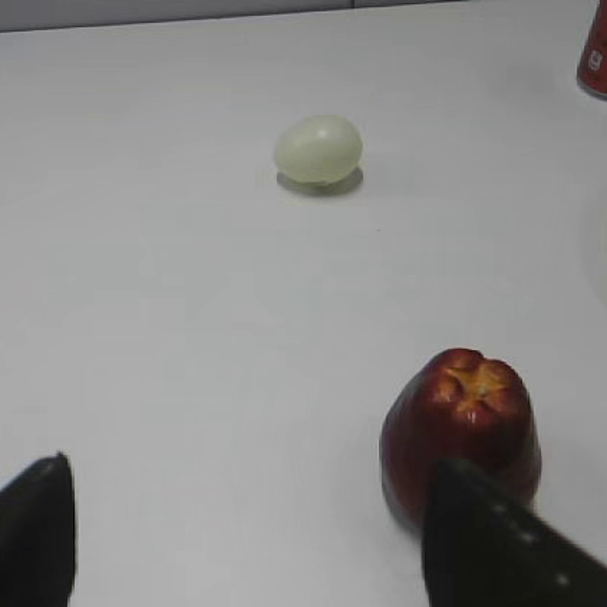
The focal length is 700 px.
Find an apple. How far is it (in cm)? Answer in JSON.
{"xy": [461, 432], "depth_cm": 28.3}
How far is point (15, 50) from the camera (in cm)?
65.8
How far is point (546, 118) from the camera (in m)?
0.522
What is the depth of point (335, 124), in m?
0.459
